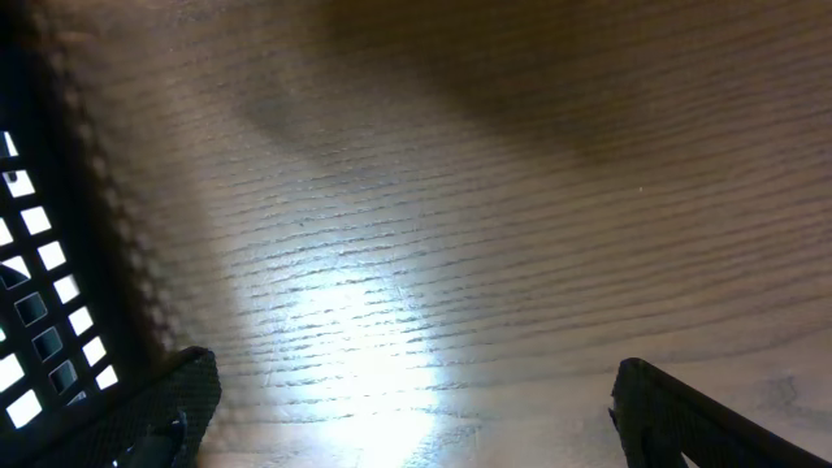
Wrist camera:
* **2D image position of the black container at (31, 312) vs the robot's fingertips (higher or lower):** higher
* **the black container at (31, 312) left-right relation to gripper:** left
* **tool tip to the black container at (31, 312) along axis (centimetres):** 3.5
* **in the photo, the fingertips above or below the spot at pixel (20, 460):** above
